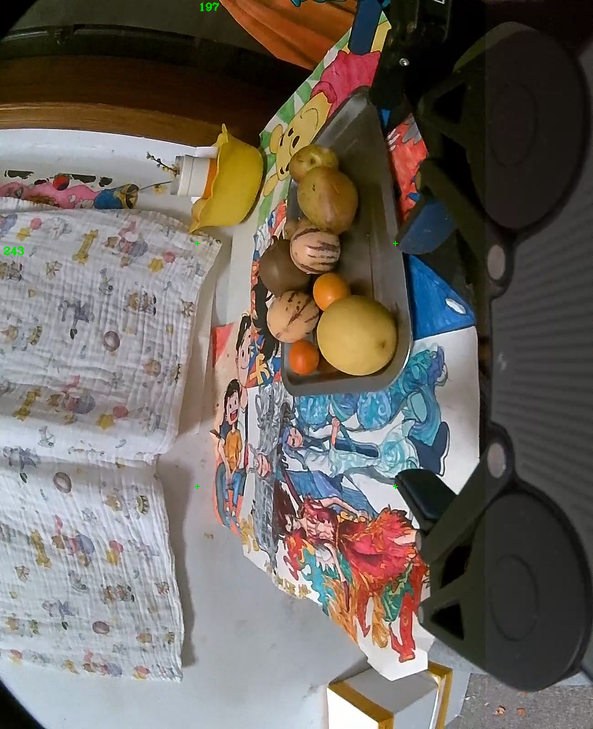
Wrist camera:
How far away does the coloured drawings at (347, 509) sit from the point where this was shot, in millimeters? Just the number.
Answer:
275
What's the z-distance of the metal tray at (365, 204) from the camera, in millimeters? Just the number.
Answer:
279
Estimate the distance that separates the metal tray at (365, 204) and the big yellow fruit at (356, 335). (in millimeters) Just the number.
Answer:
143
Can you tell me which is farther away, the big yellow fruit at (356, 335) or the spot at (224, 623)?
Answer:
spot at (224, 623)
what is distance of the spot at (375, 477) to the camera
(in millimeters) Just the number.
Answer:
249
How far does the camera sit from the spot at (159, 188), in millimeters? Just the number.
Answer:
566
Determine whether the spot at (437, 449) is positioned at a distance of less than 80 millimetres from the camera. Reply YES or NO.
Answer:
NO
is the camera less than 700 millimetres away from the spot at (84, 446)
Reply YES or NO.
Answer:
YES
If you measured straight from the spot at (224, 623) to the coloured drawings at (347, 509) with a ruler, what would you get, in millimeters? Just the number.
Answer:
533
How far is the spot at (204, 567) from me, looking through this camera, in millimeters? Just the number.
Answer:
539
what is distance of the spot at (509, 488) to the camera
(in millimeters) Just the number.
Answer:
53
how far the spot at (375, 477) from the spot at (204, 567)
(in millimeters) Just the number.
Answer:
498
